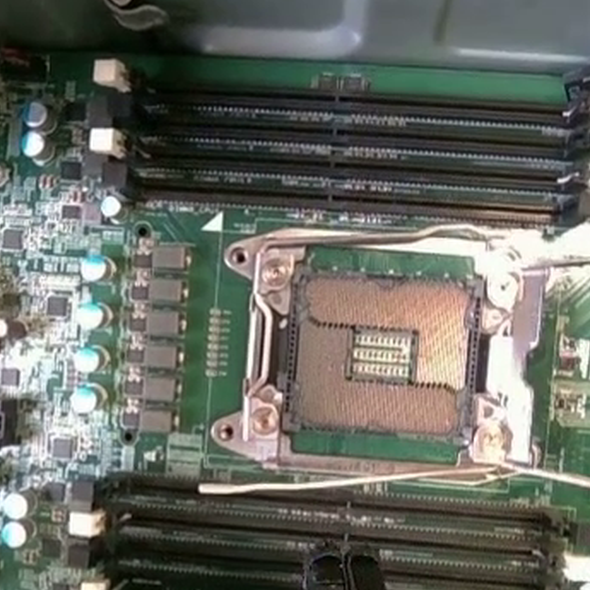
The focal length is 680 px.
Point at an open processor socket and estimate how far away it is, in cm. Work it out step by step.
Position in the image: (373, 359)
Edges: (475, 467), (492, 238)
Span in the image = √((492 − 475)² + (467 − 238)²) = 230 px
Real span ≈ 7.0 cm
Distance from the camera = focal length × real span ÷ span in the image = 680 × 7.0 ÷ 230 = 20.7 cm
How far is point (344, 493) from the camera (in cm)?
21.2
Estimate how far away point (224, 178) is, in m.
0.212
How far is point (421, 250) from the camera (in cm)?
21.0
